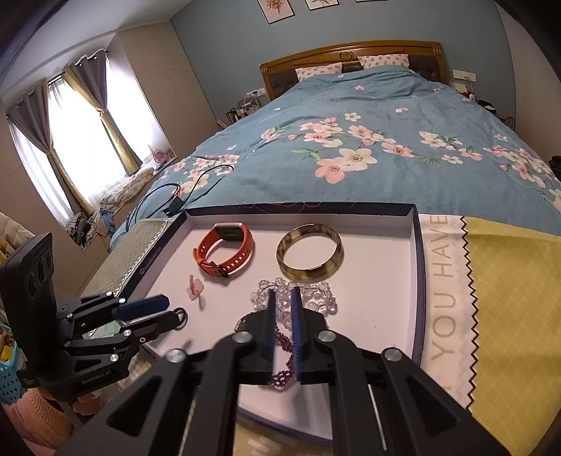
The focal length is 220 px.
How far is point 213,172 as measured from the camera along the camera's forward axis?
0.780m

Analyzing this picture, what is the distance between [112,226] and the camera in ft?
5.160

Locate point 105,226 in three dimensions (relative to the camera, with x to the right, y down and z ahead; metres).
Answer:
(-1.634, -0.157, 1.504)

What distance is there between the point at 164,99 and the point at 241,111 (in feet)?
3.089

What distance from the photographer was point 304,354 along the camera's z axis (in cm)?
7.1

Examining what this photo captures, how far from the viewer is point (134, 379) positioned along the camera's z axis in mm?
152

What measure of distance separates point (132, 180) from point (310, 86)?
1909 mm

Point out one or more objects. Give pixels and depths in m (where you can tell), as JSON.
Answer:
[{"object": "bed", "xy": [350, 116], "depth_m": 0.657}, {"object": "black cable", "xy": [174, 205]}, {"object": "bright window", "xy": [73, 140]}, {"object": "wooden headboard", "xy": [350, 52]}]

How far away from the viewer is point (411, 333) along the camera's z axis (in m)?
0.118

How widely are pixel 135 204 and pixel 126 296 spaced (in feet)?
6.713

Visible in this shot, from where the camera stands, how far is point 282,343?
14.8 centimetres

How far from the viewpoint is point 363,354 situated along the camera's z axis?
7.0 cm

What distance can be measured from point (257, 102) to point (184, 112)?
89.9 cm

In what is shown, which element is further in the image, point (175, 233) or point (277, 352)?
point (175, 233)

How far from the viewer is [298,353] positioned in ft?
0.234

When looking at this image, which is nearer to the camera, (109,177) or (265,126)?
(265,126)

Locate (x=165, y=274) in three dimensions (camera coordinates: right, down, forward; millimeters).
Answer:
(-154, 41, 254)

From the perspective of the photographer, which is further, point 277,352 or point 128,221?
point 128,221
